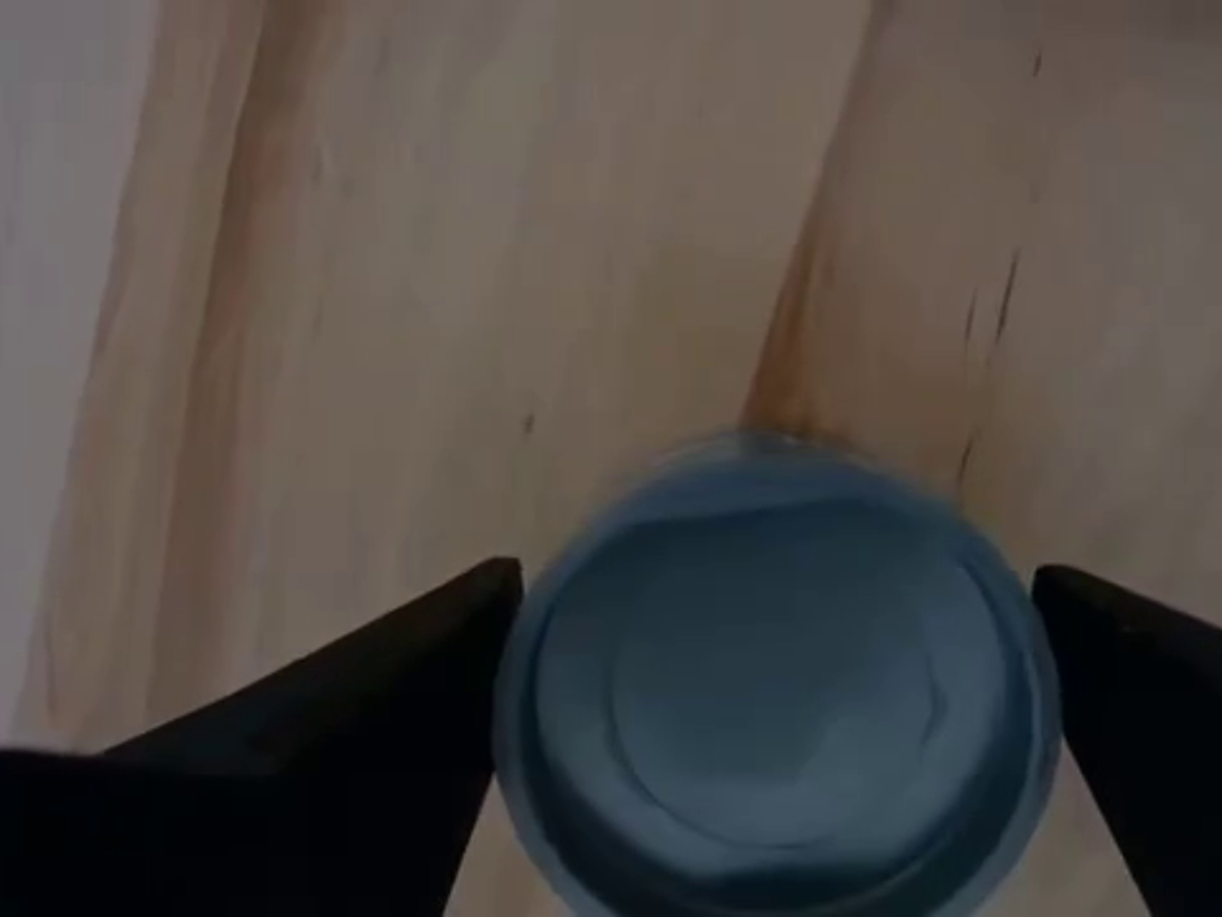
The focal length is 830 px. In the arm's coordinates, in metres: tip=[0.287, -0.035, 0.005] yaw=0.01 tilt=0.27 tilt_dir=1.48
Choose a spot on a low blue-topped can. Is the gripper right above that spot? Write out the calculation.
Low blue-topped can: pixel (780, 673)
Going straight down, the gripper lands at: (798, 610)
Offset right in the picture ≈ -0.004 m
Offset up in the picture ≈ -0.003 m
Picture right, in the arm's axes = (cos(yaw), sin(yaw)) = (cos(0.01), sin(0.01)) = (1.000, 0.010)
Picture up, in the arm's axes = (-sin(yaw), cos(yaw)) = (-0.010, 1.000)
Move = offset right × picture right + offset up × picture up = -0.004 × (1.000, 0.010) + (-0.003) × (-0.010, 1.000) = (-0.004, -0.003) m
Goal = tip + move = (0.287, -0.035) + (-0.004, -0.003) = (0.283, -0.038) m
Distance to move = √((-0.004)² + (-0.003)²) = 0.005 m
Lined up (within 0.02 m)? 0.005 < 0.02, so yes
